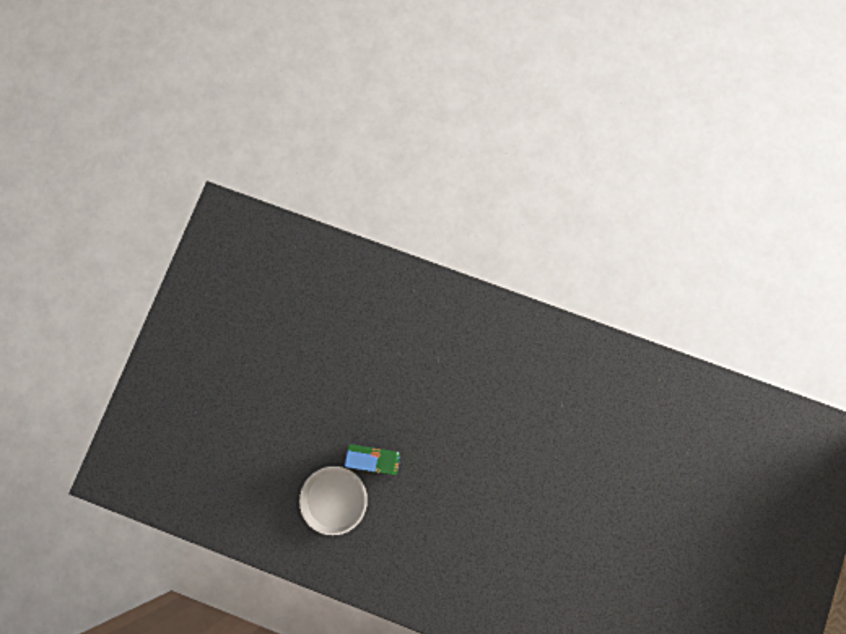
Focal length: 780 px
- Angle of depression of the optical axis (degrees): 79
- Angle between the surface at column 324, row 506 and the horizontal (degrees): 0
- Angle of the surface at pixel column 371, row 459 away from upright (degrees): 90
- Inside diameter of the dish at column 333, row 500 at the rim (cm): 9
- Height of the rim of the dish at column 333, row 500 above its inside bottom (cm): 2
